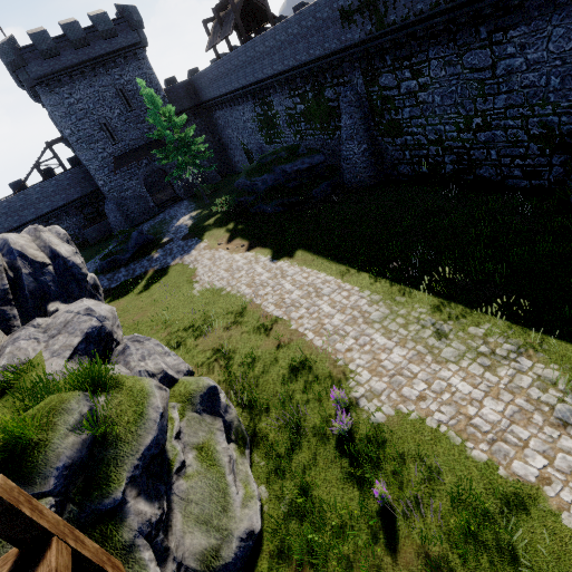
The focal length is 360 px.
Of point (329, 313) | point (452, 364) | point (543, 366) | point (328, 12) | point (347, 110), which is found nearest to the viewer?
point (543, 366)

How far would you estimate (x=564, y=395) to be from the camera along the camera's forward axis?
7.83 m

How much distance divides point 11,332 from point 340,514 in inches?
420

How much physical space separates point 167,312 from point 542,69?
1817 centimetres

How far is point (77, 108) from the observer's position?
31270 millimetres

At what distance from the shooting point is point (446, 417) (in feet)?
27.4

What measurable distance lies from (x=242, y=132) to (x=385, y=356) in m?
31.1

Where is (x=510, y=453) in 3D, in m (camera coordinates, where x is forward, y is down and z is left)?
(7.30, 3.34, -4.51)

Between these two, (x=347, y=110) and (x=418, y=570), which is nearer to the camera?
(x=418, y=570)

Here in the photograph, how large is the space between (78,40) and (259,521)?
37.3 metres

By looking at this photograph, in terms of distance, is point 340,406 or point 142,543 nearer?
point 142,543

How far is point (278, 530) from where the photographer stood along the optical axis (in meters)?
7.78

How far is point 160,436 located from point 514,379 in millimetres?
8052

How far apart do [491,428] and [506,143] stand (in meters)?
12.9

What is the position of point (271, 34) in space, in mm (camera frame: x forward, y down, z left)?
(22514, -16568, 949)

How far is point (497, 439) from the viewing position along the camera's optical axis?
298 inches

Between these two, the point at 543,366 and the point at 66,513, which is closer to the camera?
the point at 66,513

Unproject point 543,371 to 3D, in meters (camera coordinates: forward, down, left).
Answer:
(8.41, 2.00, -6.06)

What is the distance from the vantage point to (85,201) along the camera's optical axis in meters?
36.6

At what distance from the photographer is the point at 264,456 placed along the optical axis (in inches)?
365

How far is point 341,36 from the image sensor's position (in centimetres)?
1817

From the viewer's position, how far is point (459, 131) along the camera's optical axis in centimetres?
1649

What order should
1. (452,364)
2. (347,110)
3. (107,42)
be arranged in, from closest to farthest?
1. (452,364)
2. (347,110)
3. (107,42)
